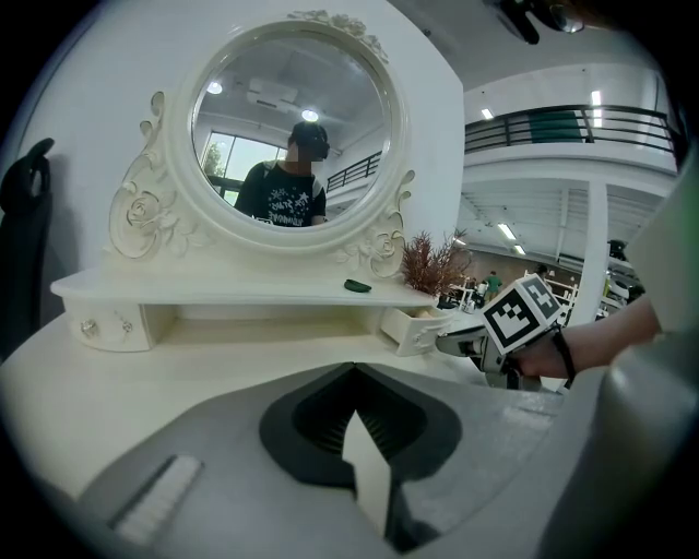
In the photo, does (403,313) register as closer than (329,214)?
Yes

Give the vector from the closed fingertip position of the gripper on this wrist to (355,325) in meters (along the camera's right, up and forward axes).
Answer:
(0.003, -0.047, 0.235)

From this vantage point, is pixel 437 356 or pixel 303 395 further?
pixel 437 356

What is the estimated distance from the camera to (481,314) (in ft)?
0.58

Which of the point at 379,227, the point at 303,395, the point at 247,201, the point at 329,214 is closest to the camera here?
the point at 303,395

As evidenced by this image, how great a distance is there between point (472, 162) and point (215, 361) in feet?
9.47

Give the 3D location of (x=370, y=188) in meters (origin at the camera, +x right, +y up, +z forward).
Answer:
(0.048, 0.214, 0.356)

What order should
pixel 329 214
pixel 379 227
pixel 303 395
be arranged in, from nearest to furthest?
pixel 303 395 → pixel 329 214 → pixel 379 227

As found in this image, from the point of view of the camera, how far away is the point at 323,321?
33.4 centimetres

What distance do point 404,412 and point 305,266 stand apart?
11.80 inches

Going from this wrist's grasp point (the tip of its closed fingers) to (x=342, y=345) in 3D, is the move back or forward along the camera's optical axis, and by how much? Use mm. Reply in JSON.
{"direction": "forward", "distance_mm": 163}

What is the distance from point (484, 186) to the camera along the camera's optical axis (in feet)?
5.83

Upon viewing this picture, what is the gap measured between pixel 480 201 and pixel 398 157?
10.041ft

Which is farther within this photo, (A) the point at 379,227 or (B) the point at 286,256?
(A) the point at 379,227

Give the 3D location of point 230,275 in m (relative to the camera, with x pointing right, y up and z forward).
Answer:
(-0.208, 0.007, 0.251)

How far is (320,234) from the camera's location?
310 millimetres

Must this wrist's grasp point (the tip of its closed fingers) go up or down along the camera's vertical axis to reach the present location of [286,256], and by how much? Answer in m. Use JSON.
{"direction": "up", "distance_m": 0.097}

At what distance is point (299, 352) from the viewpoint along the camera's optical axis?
23.3 cm

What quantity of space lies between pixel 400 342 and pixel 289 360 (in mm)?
185

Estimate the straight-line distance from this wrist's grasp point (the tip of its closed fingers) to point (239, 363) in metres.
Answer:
0.18

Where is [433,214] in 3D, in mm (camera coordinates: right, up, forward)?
(294, 232, 529)

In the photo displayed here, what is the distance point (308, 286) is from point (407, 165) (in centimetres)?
39.5

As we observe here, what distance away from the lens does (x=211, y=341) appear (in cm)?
19.4

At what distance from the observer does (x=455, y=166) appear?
552 millimetres

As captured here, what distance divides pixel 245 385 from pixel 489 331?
0.30m

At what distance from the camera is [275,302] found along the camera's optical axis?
20.3cm

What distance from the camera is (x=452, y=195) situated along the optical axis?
575 millimetres
